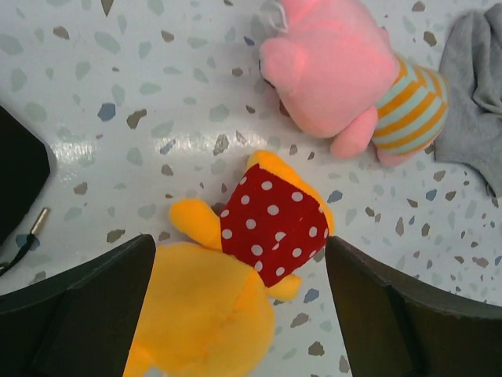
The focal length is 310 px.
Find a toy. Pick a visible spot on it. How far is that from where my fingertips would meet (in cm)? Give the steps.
Where the fingertips would meet: pixel (239, 241), depth ≈ 14.8 cm
Toy: pixel (340, 80), depth ≈ 22.2 cm
Forward = object depth - fingertip depth = 22.2 - 14.8 = 7.4 cm
Right of the fingertips ≈ 7.0 cm
Down from the fingertips ≈ -10.5 cm
Total distance = sqrt(forward^2 + right^2 + down^2) = sqrt(7.4^2 + 7.0^2 + (-10.5)^2) = 14.6 cm
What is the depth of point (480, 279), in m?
0.392
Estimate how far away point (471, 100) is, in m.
0.371
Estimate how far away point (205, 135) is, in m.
0.269
